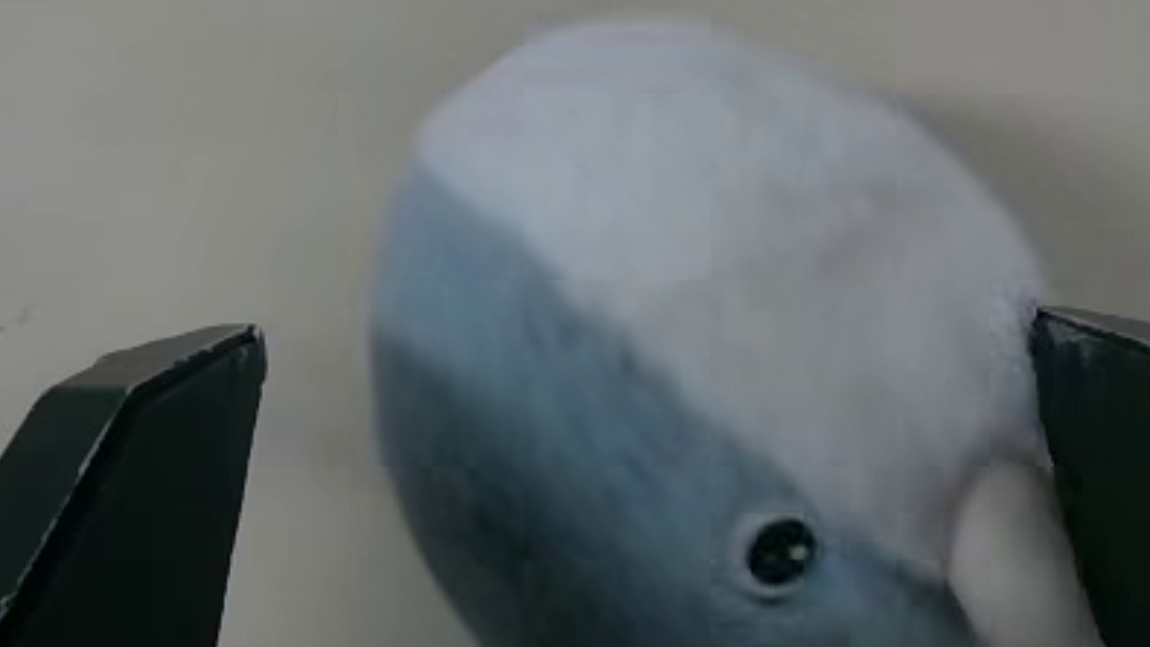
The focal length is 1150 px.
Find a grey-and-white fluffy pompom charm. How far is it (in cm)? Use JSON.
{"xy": [717, 409], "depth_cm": 8.8}
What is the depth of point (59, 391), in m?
0.079
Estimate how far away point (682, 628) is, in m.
0.089
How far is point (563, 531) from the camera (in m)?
0.093
